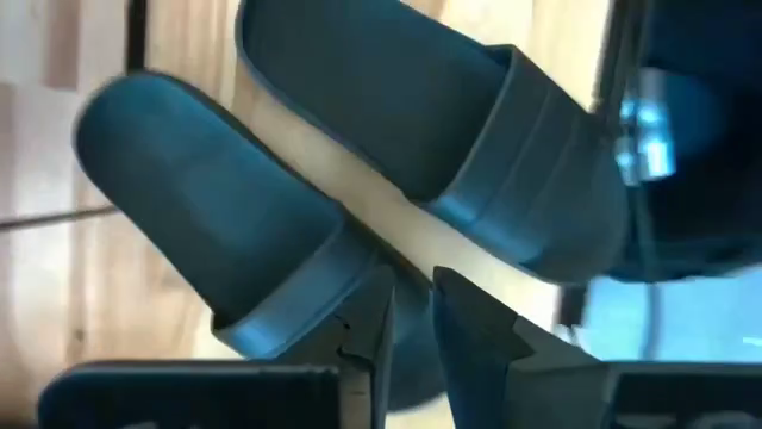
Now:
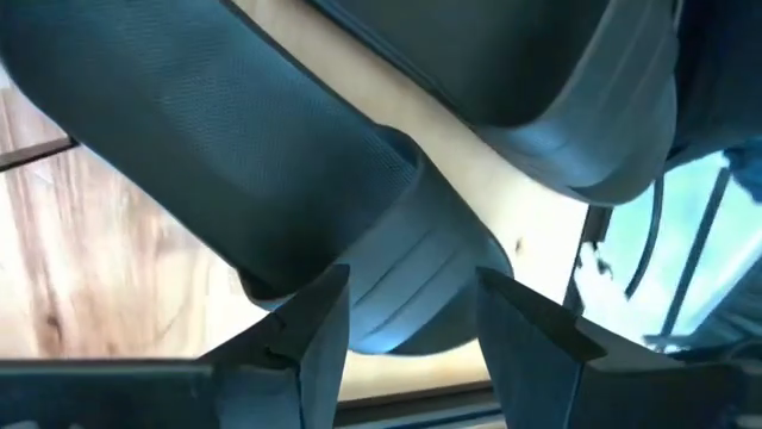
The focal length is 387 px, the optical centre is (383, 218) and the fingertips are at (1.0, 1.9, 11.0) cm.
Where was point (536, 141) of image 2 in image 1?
[454, 211]
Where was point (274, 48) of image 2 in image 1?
[253, 143]
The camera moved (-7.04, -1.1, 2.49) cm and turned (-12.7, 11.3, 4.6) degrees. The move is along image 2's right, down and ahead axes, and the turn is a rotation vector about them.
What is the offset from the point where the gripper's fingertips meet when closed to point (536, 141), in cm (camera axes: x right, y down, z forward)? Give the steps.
Same point in image 1: (454, 211)
Lens distortion: small
With the camera's turn undone = (454, 211) rotated by (12.7, -11.3, -4.6) degrees = (373, 121)
Parallax in x = 373 - 536 = -163 px
Pixels from centre = 373 - 383 = -10 px
Depth = (focal length × move right - pixels from centre × move ahead) / parallax = (387 × (-7.04) - (-10) × 2.49) / (-163) = (-2724.48 - (-24.9)) / (-163) = -2699.58 / (-163) = 16.6 cm
Right of the camera = (x - centre x) × depth / focal length = (536 - 383) × 16.6 / 387 = 6.6 cm
Down from the camera = (y - centre y) × depth / focal length = (141 - 218) × 16.6 / 387 = -3.3 cm
From the fingertips = (right, down, depth) - fingertips = (6.6, -3.3, 16.6) - (1.0, 1.9, 11.0) = (5.6, -5.2, 5.6) cm
If I closed now, would that point be between the fingertips? no
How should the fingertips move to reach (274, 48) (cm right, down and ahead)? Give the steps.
Same point in image 1: (253, 143)
Lens distortion: small
With the camera's turn undone = (253, 143) rotated by (12.7, -11.3, -4.6) degrees = (136, 52)
Parallax in x = 136 - 274 = -138 px
Pixels from centre = 136 - 383 = -247 px
Depth = (focal length × move right - pixels from centre × move ahead) / parallax = (387 × (-7.04) - (-247) × 2.49) / (-138) = (-2724.48 - (-615.03)) / (-138) = -2109.45 / (-138) = 15.3 cm
Right of the camera = (x - centre x) × depth / focal length = (274 - 383) × 15.3 / 387 = -4.3 cm
Down from the camera = (y - centre y) × depth / focal length = (48 - 218) × 15.3 / 387 = -6.7 cm
From the fingertips = (right, down, depth) - fingertips = (-4.3, -6.7, 15.3) - (1.0, 1.9, 11.0) = (-5.3, -8.6, 4.3) cm
If I closed now, would that point be between the fingertips? no
